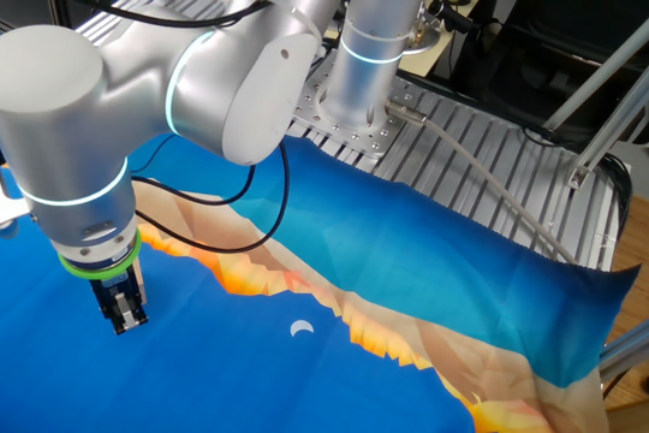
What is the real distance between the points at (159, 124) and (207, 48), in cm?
7.9
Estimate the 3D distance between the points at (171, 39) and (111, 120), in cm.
8.6
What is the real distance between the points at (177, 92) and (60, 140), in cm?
10.2
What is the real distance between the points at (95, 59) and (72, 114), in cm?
4.5
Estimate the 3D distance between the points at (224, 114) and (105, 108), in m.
0.09
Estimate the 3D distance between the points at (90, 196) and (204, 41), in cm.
16.8
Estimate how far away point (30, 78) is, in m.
0.37
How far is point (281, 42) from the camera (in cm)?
44.6
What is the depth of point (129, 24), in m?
0.46
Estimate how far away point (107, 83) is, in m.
0.42
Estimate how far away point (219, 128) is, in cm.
45.1
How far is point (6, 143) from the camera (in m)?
0.42
